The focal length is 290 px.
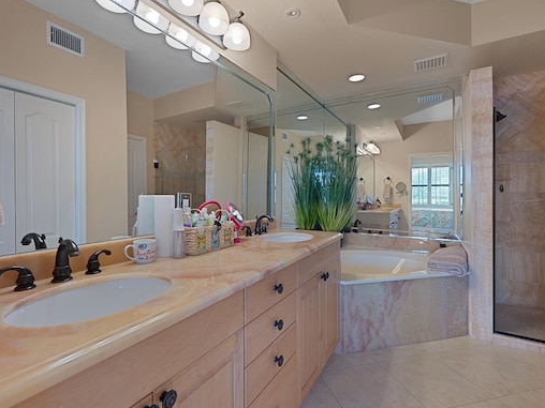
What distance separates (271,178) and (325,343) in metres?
1.30

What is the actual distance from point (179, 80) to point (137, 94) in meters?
0.29

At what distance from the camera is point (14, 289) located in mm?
778

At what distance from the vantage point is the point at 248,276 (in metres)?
0.96

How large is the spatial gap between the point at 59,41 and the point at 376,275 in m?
2.46

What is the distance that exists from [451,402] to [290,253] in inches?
54.0

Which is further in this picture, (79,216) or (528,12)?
(528,12)

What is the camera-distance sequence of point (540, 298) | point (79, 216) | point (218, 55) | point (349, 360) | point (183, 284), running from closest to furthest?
point (183, 284) < point (79, 216) < point (218, 55) < point (349, 360) < point (540, 298)

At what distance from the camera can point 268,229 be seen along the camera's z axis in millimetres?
2225

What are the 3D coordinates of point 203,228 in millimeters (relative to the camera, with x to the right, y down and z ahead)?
(-332, 116, 1338)

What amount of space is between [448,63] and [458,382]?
2409 millimetres

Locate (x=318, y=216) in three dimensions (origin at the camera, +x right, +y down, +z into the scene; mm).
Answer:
(440, 124, 2844)

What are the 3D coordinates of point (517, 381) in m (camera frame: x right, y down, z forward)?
(1.56, 1.14, 1.92)

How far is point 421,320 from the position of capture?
7.93 ft

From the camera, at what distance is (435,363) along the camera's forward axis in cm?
212

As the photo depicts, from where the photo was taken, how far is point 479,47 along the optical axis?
7.18ft

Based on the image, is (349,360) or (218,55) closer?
(218,55)

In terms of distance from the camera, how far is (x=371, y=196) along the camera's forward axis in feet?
12.0

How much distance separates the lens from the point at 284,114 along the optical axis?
2.74 m

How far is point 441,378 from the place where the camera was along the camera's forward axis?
1.95 metres

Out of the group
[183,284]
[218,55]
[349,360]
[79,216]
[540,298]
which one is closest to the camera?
[183,284]

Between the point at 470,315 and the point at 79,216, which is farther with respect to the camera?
the point at 470,315

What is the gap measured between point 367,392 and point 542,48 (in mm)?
2759
